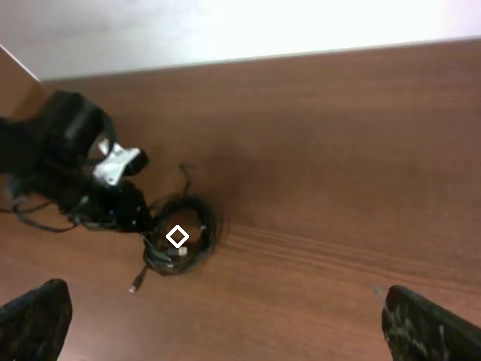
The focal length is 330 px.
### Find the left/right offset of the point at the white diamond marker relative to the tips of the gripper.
left by 0.086 metres

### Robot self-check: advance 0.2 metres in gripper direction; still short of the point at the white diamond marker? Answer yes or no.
yes

